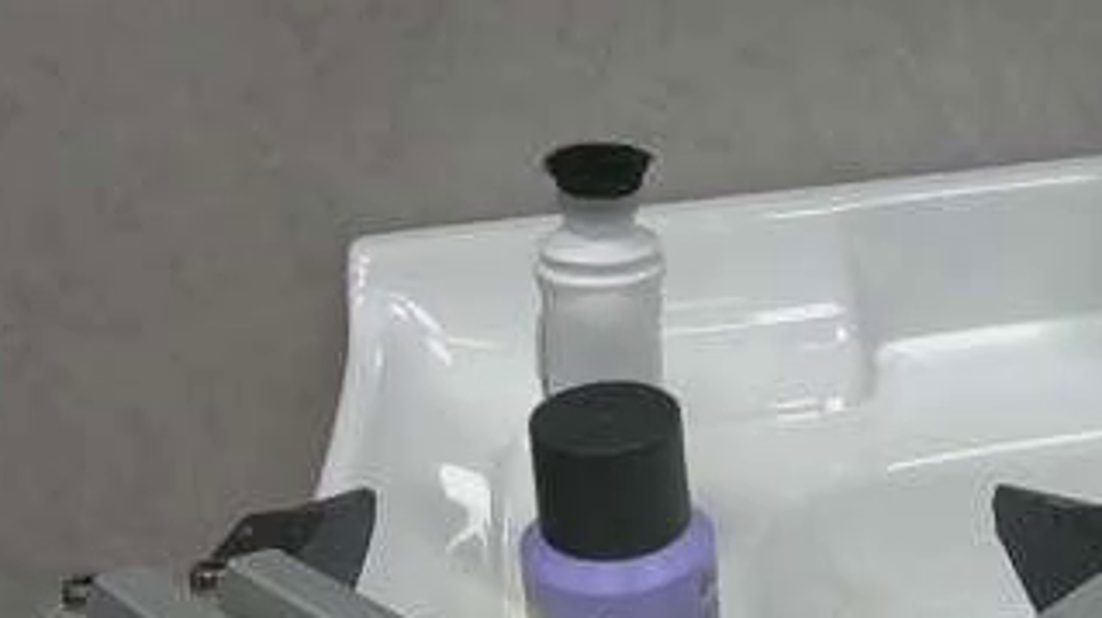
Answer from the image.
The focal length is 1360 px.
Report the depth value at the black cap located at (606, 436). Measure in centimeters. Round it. 30 cm
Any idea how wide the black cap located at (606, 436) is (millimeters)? 32 mm
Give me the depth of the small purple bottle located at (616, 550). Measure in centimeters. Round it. 30 cm
